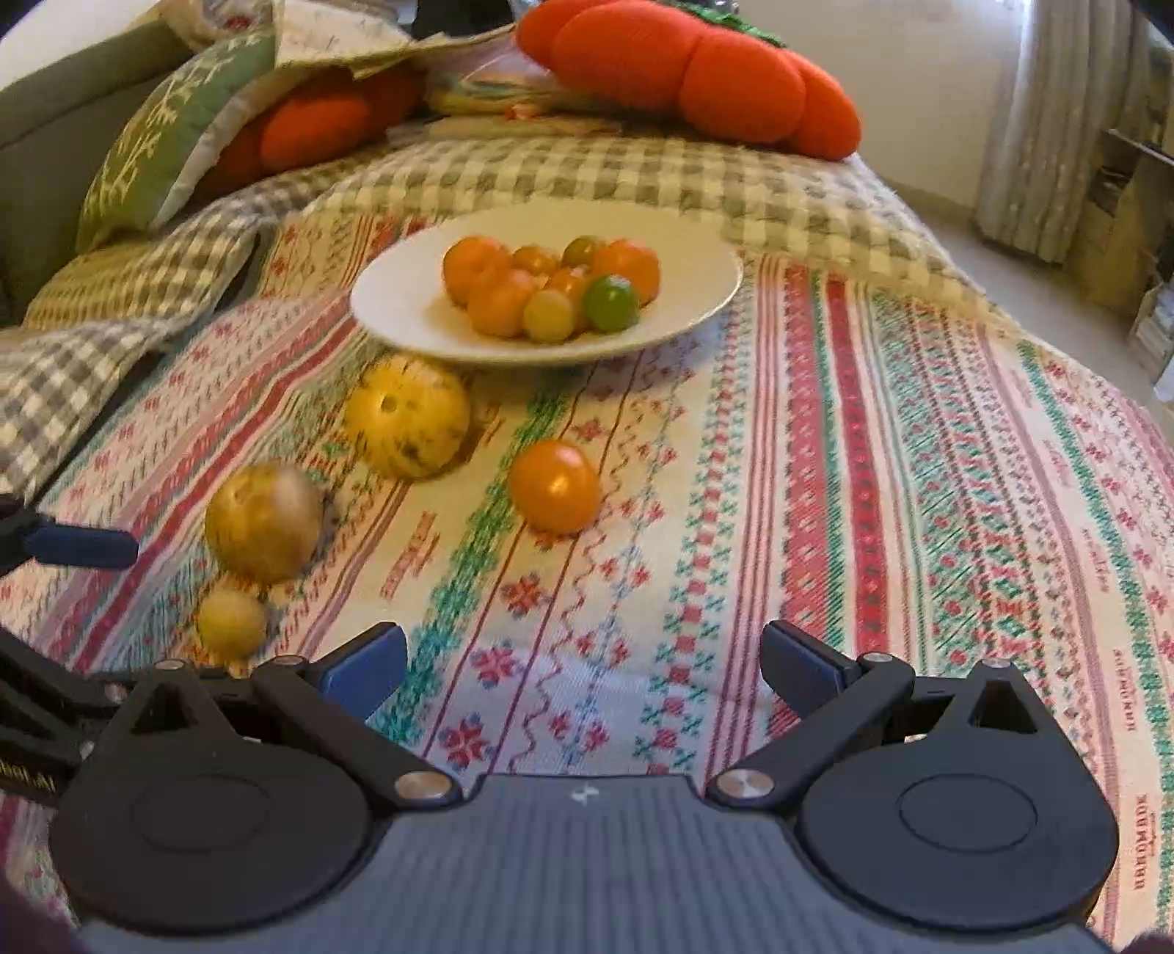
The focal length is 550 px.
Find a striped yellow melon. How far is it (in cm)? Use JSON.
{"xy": [408, 414], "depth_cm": 20.3}
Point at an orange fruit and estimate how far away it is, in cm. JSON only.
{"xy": [555, 486], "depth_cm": 19.0}
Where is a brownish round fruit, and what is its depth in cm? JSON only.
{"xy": [265, 521], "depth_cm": 17.2}
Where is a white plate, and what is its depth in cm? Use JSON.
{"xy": [396, 309], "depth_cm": 26.7}
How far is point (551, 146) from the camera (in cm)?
39.0
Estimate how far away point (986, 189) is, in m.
1.37
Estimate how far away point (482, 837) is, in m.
0.04
